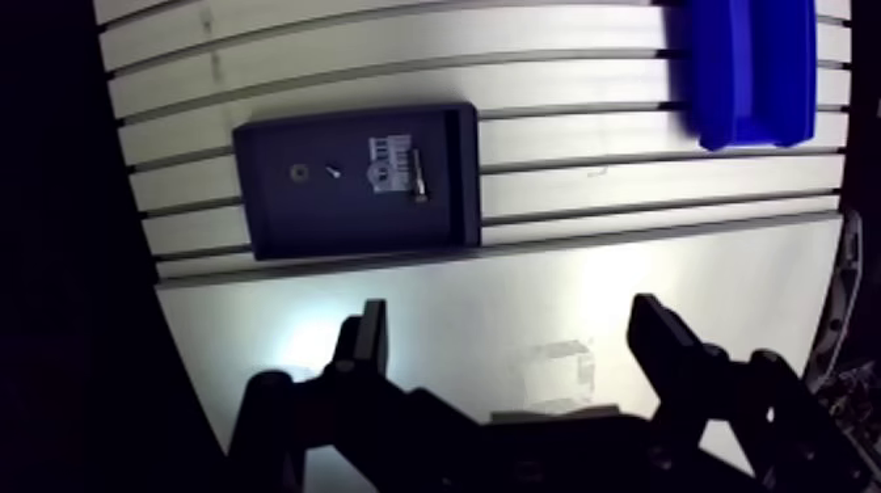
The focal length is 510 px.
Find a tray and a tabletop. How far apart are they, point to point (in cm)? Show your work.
Tray: pixel (269, 216), depth: about 45.9 cm
Tabletop: pixel (591, 130), depth: about 43.1 cm
Difference in the image plane: about 30.8 cm
Depth difference = 45.9 - 43.1 = 2.8 cm
Straight-line distance = sqrt(difference in the image plane^2 + depth difference^2) = sqrt(30.8^2 + 2.8^2) = 30.9 cm
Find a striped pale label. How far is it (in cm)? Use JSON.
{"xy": [384, 148], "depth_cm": 43.4}
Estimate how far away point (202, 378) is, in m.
0.53
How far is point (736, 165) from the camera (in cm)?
44.0
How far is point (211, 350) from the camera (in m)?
0.51
